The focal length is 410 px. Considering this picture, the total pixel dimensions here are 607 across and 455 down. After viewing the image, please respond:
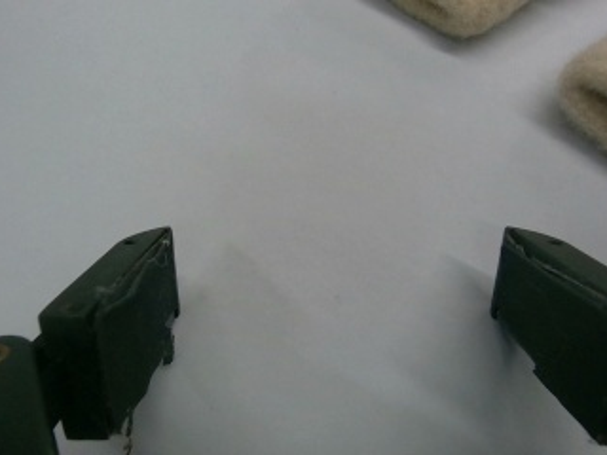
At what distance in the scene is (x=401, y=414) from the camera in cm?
9.7

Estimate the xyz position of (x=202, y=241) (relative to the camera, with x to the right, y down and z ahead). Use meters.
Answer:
(-0.029, 0.004, 0.117)

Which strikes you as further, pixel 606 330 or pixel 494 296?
pixel 494 296

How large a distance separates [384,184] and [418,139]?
2.2 centimetres

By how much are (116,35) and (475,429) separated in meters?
0.176

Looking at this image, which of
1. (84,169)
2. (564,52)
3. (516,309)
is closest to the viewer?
(516,309)

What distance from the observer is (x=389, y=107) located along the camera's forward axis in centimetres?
14.1

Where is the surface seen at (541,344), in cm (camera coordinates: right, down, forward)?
(4.4, 2.2, 7.7)

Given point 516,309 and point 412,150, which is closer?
point 516,309

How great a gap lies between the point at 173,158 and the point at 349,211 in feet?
0.190

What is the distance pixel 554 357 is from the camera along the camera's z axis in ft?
0.239

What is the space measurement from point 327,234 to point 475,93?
0.077 metres

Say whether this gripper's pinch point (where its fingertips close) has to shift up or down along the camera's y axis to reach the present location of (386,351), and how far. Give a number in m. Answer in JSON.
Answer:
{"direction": "down", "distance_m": 0.025}

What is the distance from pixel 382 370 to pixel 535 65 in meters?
0.126

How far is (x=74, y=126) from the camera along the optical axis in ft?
0.445

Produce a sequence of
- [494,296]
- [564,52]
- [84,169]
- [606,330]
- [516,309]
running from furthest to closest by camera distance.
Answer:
[564,52]
[84,169]
[494,296]
[516,309]
[606,330]

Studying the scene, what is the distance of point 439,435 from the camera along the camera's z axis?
95mm

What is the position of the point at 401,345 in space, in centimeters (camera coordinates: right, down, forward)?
(2.5, 3.0, 10.4)

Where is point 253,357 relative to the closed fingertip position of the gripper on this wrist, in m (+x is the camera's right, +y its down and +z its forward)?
(-0.021, 0.026, -0.010)

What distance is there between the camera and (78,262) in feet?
0.372

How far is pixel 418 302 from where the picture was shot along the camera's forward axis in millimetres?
109

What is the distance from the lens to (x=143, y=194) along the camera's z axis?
12.4 centimetres

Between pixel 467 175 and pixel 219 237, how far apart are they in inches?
3.08

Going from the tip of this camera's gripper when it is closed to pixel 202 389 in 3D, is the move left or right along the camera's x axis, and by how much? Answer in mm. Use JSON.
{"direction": "left", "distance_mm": 32}

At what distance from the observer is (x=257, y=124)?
137mm

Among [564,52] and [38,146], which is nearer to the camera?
[38,146]

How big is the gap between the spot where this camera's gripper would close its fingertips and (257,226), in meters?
0.024
